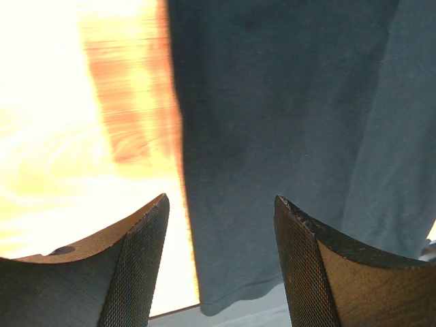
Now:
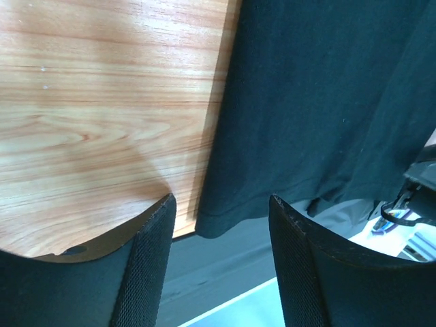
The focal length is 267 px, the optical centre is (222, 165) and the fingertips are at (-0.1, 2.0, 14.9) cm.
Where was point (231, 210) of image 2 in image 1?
[221, 299]
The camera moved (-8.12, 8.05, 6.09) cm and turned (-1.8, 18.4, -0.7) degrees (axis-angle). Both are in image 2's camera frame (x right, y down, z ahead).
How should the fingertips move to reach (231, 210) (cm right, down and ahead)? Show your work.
In image 1: (221, 299)
Lens distortion: small
Corrected for the turn = (221, 299) rotated by (1.8, -18.4, 0.7) degrees = (131, 295)
Shift in x = 131 - 231 = -100 px
Pixels from centre = 131 - 222 = -91 px
Depth = (focal length × move right - pixels from centre × move ahead) / shift = (267 × (-8.12) - (-91) × 6.09) / (-100) = (-2168.04 - (-554.19)) / (-100) = -1613.85 / (-100) = 16.1 cm
Right of the camera = (x - centre x) × depth / focal length = (231 - 222) × 16.1 / 267 = 0.5 cm
Down from the camera = (y - centre y) × depth / focal length = (210 - 165) × 16.1 / 267 = 2.7 cm
Offset = (right, down, depth) - fingertips = (0.5, 2.7, 16.1) - (-0.1, 2.0, 14.9) = (0.6, 0.7, 1.2) cm
Between the fingers? maybe
